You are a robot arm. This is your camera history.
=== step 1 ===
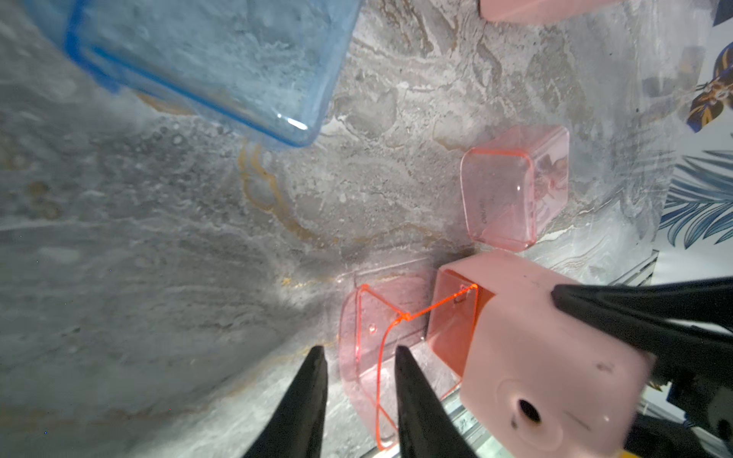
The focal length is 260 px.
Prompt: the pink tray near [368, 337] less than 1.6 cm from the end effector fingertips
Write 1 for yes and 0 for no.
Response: 0

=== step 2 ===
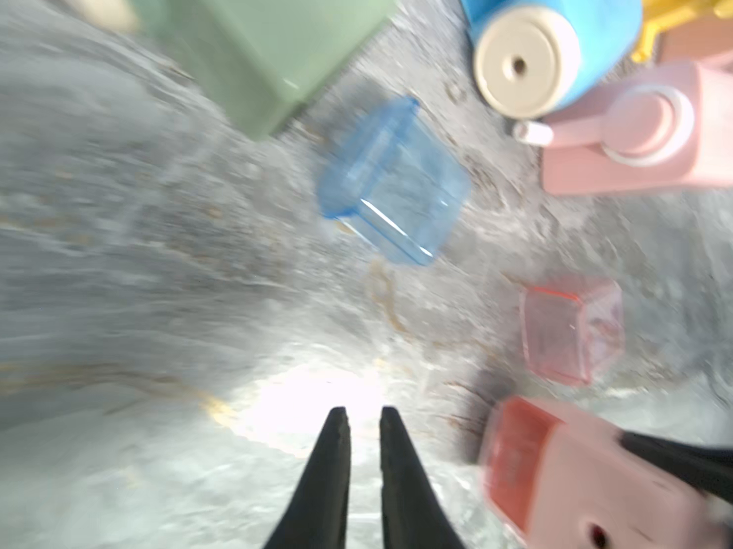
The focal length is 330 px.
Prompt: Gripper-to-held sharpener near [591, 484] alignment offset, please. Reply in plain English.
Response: Needs 9.5 cm to the right and 6.0 cm down to point at the held sharpener near [591, 484].

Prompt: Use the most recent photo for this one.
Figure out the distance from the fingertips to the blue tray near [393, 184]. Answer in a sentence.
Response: It measures 8.2 cm.

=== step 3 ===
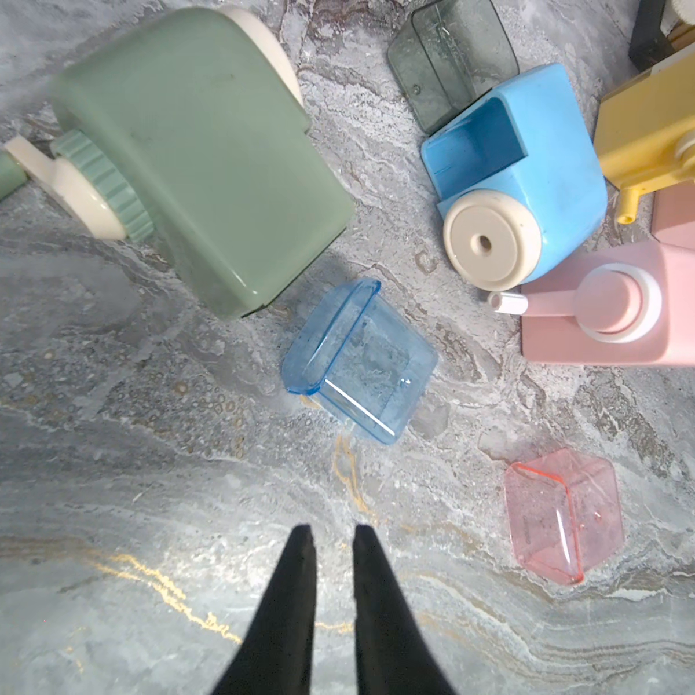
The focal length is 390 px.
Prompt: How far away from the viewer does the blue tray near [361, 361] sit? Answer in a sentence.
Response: The depth is 16.0 cm.

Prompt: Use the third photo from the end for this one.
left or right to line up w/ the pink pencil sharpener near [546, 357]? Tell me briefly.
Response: Confirmed: right.

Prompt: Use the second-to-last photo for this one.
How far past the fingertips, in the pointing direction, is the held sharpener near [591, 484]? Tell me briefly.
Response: Close to 1.8 cm.

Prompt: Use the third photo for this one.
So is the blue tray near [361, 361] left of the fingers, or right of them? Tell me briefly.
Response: Going by the photo, right.

